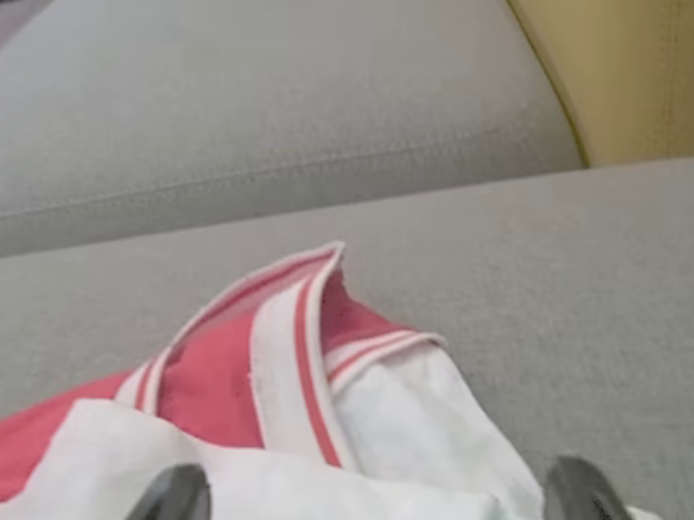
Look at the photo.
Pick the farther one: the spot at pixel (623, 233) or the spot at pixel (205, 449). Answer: The spot at pixel (623, 233).
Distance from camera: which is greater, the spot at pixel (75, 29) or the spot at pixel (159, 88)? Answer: The spot at pixel (75, 29).
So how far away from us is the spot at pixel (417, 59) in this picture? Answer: 64.9 cm.
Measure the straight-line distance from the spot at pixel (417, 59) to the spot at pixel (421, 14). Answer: 11.0 cm.
